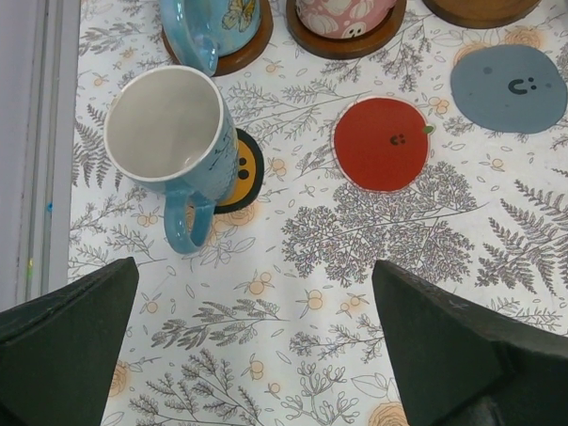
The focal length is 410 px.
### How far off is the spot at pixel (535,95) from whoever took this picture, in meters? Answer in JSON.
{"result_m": 0.342}

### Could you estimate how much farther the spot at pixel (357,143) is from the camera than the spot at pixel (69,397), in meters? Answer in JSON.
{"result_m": 0.255}

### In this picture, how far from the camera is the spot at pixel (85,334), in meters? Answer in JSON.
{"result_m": 0.102}

